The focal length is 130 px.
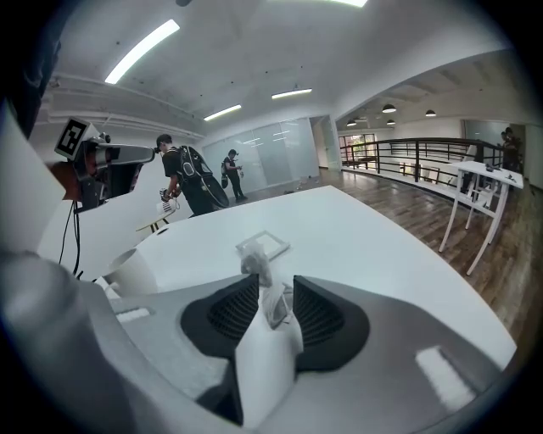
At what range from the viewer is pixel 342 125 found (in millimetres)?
3844

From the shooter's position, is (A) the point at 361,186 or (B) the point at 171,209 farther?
(A) the point at 361,186

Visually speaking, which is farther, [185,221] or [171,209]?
[171,209]

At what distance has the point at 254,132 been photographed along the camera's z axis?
401.5 cm

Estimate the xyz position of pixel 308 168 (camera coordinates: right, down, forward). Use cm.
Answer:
(120.6, -180.9, 453.2)

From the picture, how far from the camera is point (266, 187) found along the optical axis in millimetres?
4776

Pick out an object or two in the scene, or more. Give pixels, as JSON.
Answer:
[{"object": "cup", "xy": [131, 271]}]

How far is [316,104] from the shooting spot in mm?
3594

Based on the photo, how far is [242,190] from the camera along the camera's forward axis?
4785 mm

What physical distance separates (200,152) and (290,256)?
5.41 meters

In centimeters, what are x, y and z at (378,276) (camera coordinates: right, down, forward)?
(12.0, 7.0, 11.9)

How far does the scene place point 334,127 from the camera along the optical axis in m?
3.83

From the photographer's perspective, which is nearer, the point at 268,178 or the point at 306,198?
the point at 306,198

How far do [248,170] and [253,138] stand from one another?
3.822ft

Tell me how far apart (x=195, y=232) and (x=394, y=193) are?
9.024 feet

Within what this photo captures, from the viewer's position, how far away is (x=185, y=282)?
0.18 metres

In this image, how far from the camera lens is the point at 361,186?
2.44 metres

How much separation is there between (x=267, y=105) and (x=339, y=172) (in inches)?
137.25
